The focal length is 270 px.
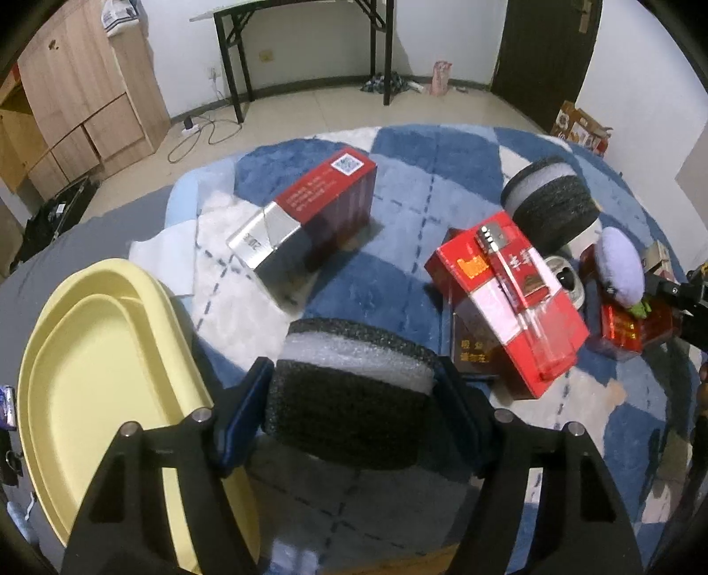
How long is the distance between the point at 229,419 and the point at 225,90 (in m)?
2.13

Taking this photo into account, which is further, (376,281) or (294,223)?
(376,281)

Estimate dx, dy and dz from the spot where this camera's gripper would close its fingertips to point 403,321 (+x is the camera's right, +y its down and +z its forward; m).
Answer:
(0.032, -0.016, 0.028)

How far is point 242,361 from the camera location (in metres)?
0.15

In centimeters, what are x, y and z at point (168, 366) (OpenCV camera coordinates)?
(-9.4, 3.9, 11.3)

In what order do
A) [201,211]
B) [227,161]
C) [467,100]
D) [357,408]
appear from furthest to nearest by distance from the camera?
[467,100] → [227,161] → [201,211] → [357,408]

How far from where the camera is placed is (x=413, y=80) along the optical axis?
1.62 metres

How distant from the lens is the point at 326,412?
78 millimetres

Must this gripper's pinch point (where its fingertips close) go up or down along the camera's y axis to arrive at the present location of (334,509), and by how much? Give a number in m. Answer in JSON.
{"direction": "down", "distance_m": 0.088}

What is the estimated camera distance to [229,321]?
15.9 cm

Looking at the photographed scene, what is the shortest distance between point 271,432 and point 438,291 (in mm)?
126

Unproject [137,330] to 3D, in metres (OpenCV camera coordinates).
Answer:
(-0.134, 0.025, 0.130)

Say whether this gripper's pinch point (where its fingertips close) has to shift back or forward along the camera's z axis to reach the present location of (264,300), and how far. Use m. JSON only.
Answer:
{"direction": "forward", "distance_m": 0.034}

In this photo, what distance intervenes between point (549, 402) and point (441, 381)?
110mm

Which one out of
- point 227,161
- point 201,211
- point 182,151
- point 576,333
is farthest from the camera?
point 182,151

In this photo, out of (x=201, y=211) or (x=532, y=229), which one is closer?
(x=532, y=229)

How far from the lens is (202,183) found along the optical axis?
8.01 inches

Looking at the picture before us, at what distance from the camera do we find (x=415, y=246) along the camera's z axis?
0.587ft

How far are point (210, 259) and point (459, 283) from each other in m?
0.16

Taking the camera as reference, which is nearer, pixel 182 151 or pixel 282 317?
pixel 282 317

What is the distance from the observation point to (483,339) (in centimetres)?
12.2

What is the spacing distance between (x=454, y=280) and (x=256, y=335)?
0.12m

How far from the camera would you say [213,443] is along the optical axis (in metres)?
0.06

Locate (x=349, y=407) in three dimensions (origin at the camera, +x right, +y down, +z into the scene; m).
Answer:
(0.000, 0.036, 0.078)

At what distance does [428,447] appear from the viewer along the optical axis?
12.8 cm

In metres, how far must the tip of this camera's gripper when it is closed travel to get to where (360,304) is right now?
0.04

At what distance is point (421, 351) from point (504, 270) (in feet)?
0.20
